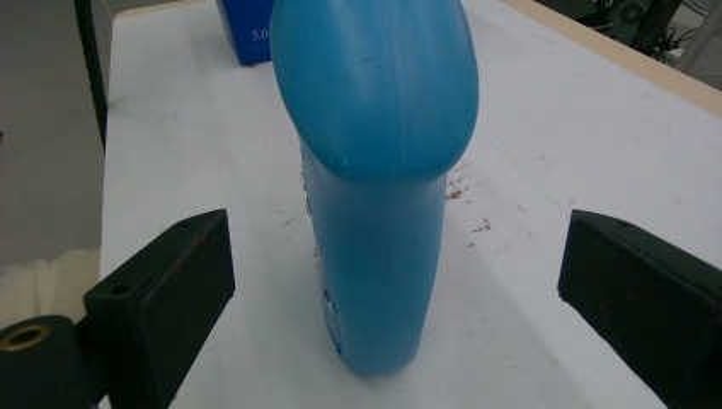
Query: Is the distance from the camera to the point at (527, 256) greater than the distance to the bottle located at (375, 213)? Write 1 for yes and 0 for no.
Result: 1
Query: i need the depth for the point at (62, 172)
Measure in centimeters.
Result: ~115.3 centimeters
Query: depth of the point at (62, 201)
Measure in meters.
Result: ~1.070 meters
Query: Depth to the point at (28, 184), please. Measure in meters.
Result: ~1.118 meters
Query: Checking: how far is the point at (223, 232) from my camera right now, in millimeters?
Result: ~90 millimeters
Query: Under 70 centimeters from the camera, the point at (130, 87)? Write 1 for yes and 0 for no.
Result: 1
